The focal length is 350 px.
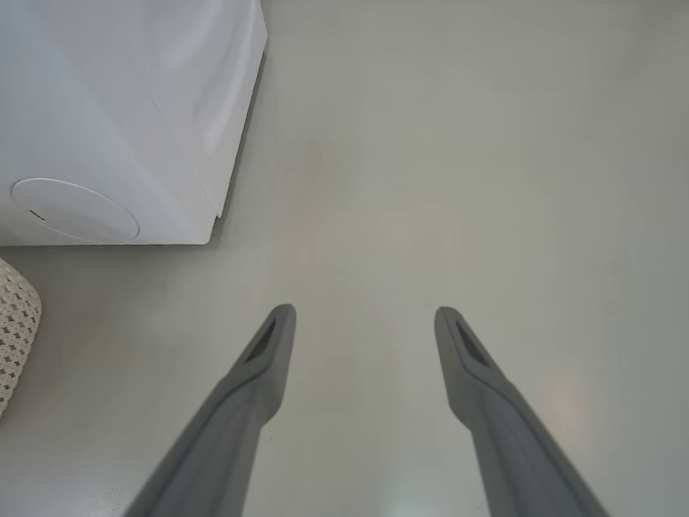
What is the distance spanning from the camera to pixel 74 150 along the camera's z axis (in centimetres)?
25.4

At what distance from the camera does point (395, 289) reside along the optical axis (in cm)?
34.7

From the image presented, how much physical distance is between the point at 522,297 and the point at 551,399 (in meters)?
0.092

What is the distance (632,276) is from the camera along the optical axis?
332mm

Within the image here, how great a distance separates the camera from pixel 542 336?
31.2 cm

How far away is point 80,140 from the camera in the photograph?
246 millimetres

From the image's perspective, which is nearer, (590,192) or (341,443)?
(341,443)

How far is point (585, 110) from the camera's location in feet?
1.473

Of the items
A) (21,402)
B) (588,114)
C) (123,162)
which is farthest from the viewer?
(588,114)

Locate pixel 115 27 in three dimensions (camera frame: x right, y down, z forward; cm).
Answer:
(-15.0, -15.1, 22.4)

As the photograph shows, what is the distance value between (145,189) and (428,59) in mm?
446

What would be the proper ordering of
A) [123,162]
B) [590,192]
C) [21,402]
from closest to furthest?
[123,162]
[21,402]
[590,192]

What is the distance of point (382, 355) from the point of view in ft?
1.039

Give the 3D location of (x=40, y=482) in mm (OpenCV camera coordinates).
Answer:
(-262, 193, 293)

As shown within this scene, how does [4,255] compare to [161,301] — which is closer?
[161,301]

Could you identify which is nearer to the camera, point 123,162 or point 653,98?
point 123,162

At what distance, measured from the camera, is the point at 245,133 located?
47.2cm

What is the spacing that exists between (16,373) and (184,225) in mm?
217

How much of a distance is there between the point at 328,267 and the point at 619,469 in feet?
0.973

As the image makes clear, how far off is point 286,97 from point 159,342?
36.4 cm

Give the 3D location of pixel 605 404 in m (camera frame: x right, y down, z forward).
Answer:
(0.217, 0.122, 0.280)

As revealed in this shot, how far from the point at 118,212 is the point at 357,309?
239mm

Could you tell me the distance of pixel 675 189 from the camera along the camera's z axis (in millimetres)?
377
